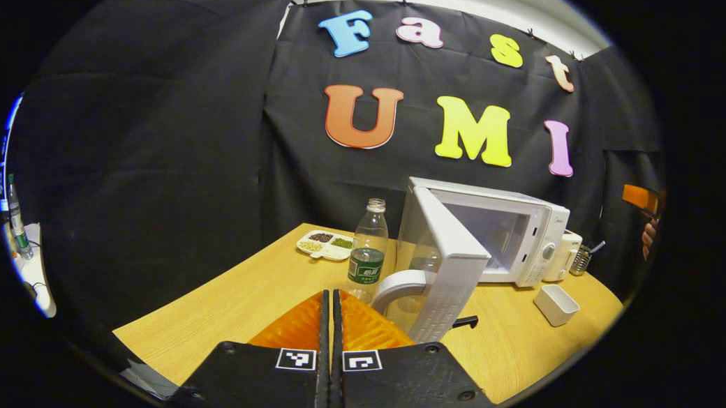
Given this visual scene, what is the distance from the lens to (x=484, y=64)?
2.313 ft

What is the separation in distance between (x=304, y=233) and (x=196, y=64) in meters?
0.73

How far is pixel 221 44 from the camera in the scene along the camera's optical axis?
452 millimetres

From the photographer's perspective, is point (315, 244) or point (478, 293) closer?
point (478, 293)

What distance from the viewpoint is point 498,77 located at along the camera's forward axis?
708mm

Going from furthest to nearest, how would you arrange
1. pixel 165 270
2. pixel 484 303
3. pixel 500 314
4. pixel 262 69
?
pixel 262 69, pixel 165 270, pixel 484 303, pixel 500 314

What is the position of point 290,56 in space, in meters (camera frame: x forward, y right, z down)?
(0.710, -0.291, -0.712)

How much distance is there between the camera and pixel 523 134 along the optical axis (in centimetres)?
72.4

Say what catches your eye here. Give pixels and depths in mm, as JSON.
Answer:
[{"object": "wooden table", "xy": [258, 296], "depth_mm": 320}, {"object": "divided seed tray", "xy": [324, 244], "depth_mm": 562}, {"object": "white microwave", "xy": [523, 233], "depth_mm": 408}, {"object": "plastic bottle", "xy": [368, 250], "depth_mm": 334}]

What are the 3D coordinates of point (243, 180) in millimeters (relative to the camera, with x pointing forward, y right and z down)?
(712, -424, -91)

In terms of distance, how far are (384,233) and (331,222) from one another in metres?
0.50

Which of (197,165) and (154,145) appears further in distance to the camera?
(197,165)

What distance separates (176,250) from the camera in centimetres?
52.3

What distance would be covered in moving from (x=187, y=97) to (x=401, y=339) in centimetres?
78.3

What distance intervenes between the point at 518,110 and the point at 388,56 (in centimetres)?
62.1

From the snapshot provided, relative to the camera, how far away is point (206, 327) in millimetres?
207

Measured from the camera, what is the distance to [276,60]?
704mm

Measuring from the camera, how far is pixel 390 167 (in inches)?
31.00
